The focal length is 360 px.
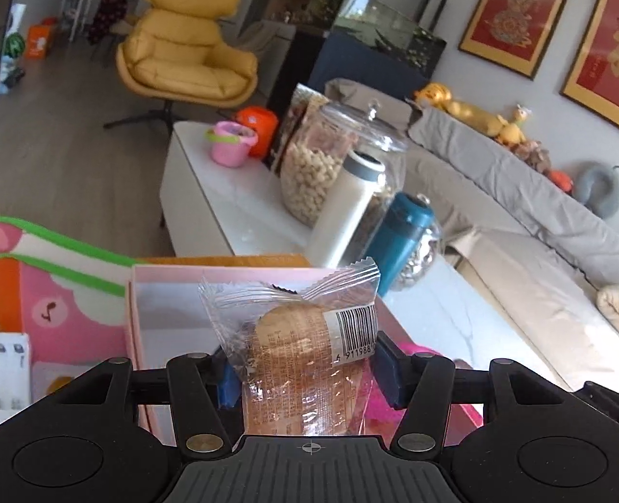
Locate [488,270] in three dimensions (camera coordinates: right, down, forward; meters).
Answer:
(0.683, 0.074, 1.258)

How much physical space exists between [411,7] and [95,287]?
3.380 metres

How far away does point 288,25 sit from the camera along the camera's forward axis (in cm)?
366.1

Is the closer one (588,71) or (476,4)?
(588,71)

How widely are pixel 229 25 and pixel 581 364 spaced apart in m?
5.361

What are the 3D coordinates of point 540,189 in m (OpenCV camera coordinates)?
(1.261, -0.339, 1.650)

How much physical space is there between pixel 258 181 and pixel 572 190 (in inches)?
68.62

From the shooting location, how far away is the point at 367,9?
197.2cm

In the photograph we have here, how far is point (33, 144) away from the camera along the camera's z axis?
53.00 inches

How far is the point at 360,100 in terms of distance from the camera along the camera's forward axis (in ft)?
6.468

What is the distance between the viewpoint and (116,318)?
0.254 meters

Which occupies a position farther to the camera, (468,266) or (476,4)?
(476,4)

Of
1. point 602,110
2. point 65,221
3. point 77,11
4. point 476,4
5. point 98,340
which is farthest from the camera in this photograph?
point 77,11

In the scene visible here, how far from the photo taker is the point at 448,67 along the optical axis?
2.324 meters

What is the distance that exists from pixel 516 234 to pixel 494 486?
66.22 inches

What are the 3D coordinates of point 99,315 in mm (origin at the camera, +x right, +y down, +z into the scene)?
(-167, 51, 248)

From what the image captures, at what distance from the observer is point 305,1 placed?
11.669 feet

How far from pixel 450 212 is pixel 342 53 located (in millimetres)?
1295

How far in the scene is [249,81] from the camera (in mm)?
1718

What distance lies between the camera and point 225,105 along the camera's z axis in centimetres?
169.8

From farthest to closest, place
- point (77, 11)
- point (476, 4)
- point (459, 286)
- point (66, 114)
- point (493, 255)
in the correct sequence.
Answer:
point (77, 11) → point (476, 4) → point (66, 114) → point (493, 255) → point (459, 286)

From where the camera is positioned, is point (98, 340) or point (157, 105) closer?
point (98, 340)

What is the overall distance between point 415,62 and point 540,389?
2795 mm
